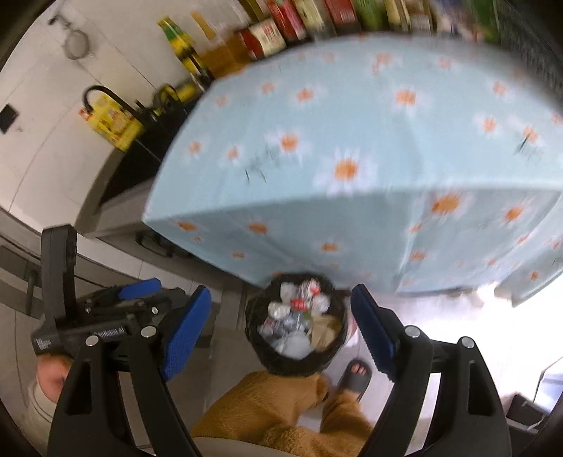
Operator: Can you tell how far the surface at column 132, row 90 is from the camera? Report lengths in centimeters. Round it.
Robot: About 54 centimeters.
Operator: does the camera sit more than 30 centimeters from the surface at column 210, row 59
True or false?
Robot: True.
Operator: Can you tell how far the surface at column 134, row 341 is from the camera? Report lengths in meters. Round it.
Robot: About 0.06 meters.
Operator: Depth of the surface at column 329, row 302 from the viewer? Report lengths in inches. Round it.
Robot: About 20 inches.
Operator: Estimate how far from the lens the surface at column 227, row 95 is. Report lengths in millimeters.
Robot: About 363 millimeters.
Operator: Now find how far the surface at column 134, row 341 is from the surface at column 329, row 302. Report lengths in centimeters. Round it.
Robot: About 50 centimeters.
